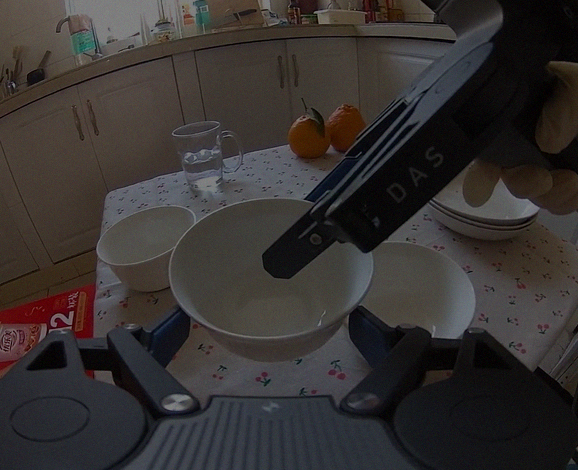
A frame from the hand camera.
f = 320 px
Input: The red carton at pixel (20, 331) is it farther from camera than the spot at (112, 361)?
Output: yep
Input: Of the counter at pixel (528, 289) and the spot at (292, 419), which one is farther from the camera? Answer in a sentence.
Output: Between the spot at (292, 419) and the counter at pixel (528, 289), the one lying at greater depth is the counter at pixel (528, 289).
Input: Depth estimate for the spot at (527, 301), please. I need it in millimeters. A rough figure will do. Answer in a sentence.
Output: From where the picture was taken, the spot at (527, 301) is about 247mm away.
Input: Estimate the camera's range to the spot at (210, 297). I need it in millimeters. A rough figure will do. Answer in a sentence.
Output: The depth of the spot at (210, 297) is 169mm.
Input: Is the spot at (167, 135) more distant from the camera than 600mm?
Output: yep
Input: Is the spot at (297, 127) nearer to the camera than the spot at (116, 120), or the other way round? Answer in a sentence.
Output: Of the spot at (116, 120) and the spot at (297, 127), the shallower in depth is the spot at (297, 127).
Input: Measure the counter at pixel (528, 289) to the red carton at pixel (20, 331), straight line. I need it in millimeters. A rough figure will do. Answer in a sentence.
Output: The counter at pixel (528, 289) and the red carton at pixel (20, 331) are 599mm apart.
